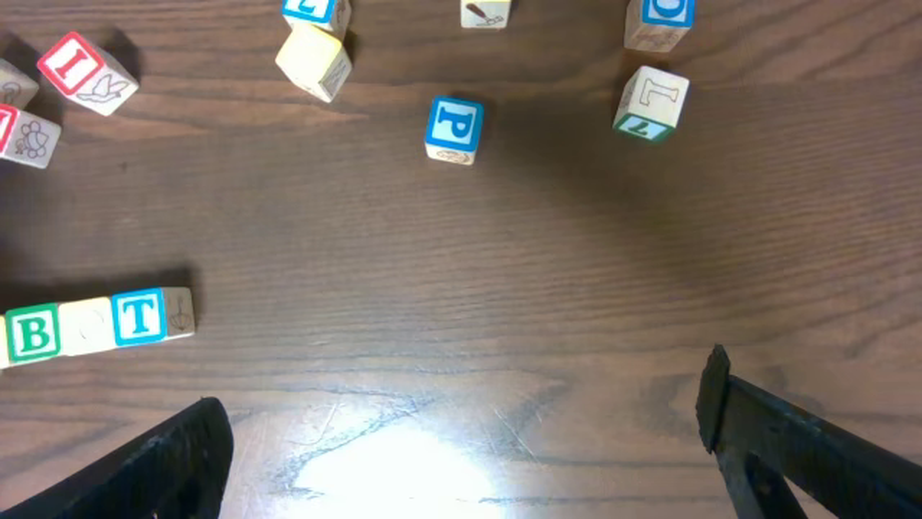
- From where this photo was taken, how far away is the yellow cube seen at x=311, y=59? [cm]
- Maybe 27.5 cm.
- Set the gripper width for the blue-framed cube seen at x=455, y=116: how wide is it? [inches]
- Approximately 1.2 in.
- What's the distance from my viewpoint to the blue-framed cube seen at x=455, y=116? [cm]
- Looks like 27.3 cm.
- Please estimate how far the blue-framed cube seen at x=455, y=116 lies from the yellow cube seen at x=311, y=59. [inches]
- Roughly 3.6 in.
